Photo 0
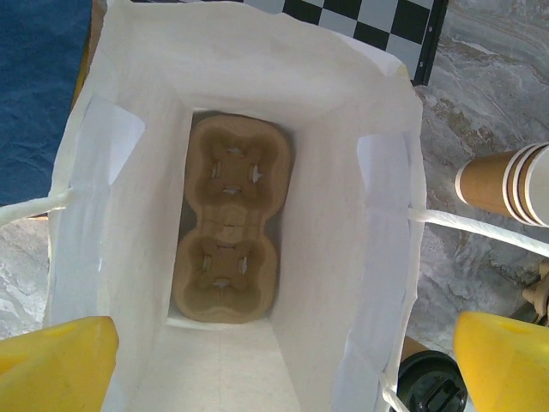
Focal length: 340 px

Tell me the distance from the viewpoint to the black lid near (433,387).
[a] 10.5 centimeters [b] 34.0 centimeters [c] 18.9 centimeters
[b]
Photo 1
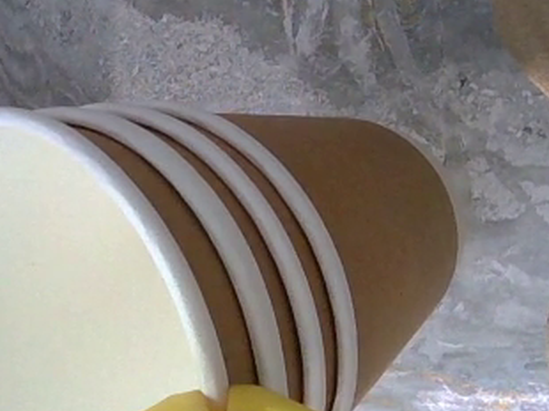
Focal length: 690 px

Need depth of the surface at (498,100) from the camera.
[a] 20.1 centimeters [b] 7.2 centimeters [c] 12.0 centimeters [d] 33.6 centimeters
[a]
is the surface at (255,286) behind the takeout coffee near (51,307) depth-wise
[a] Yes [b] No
[b]
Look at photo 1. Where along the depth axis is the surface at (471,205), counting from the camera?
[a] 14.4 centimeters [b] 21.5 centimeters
[b]
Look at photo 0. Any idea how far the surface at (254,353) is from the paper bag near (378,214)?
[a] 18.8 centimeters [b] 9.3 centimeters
[a]
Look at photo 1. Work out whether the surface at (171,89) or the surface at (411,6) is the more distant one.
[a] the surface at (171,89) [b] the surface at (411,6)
[a]
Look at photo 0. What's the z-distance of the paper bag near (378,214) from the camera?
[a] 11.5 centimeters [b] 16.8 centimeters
[b]
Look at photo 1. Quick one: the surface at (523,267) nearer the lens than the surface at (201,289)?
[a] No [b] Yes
[a]
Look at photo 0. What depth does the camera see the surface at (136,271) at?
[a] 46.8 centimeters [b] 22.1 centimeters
[b]
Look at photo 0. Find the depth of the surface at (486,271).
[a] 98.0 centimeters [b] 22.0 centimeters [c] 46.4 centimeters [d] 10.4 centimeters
[c]
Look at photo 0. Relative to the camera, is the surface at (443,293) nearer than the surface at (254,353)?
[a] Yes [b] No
[b]
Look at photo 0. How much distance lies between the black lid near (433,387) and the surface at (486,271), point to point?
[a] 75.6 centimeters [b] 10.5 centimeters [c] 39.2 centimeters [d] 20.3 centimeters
[d]
